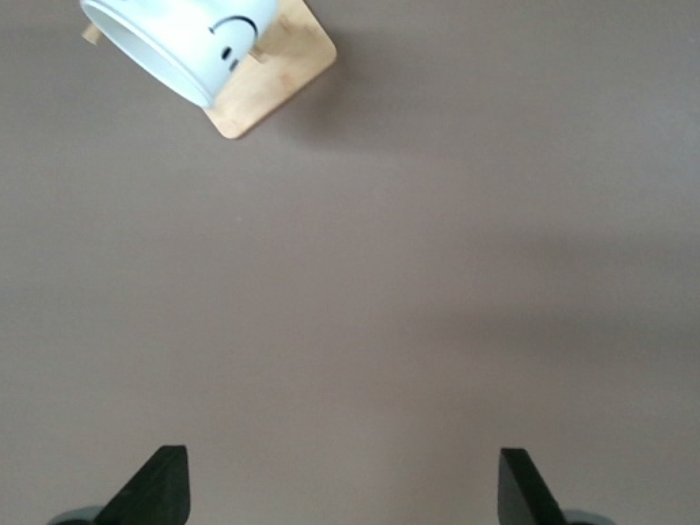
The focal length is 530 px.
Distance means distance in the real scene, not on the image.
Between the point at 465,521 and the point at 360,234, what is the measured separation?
399 mm

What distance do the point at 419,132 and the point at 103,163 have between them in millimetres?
378

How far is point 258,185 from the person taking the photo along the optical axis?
627 millimetres

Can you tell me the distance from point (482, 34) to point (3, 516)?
2.923 feet

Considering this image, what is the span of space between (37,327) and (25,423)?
14.0cm

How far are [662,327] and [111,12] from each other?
62.1 centimetres

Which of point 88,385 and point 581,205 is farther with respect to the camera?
point 88,385

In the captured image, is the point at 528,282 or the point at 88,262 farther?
the point at 88,262

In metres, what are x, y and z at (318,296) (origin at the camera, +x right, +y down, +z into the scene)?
(-0.038, 0.042, 0.641)

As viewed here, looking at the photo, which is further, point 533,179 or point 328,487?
point 328,487

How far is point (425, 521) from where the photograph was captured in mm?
674

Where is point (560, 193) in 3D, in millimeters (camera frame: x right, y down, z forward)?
(240, -78, 587)

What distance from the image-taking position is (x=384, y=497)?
67.5 cm

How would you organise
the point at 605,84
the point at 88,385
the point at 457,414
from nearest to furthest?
the point at 605,84
the point at 457,414
the point at 88,385

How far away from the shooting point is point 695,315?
23.21 inches

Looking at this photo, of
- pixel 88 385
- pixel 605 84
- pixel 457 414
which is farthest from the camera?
pixel 88 385

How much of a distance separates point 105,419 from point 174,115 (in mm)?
405

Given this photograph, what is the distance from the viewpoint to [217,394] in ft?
2.226

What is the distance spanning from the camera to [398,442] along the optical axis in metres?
0.660

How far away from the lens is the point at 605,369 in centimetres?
61.3

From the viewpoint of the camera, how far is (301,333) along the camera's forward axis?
651 millimetres

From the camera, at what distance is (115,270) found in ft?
2.186

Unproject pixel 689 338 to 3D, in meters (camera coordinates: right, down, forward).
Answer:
(0.401, 0.090, 0.595)
